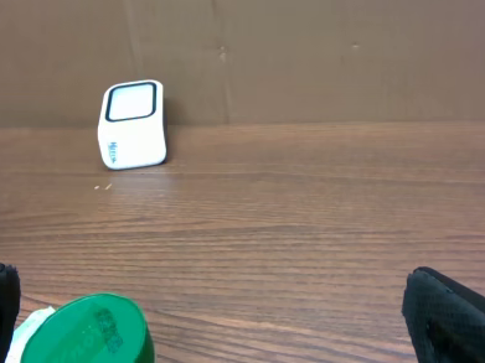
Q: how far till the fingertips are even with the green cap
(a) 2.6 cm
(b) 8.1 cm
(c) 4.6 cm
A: b
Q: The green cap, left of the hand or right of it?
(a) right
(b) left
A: b
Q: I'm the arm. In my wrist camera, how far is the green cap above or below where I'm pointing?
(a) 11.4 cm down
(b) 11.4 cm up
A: a
